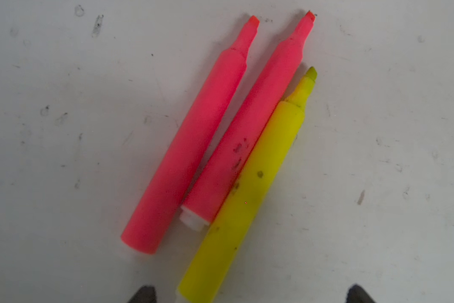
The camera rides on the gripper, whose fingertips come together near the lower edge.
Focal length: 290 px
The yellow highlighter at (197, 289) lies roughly three centimetres from the fingertips.
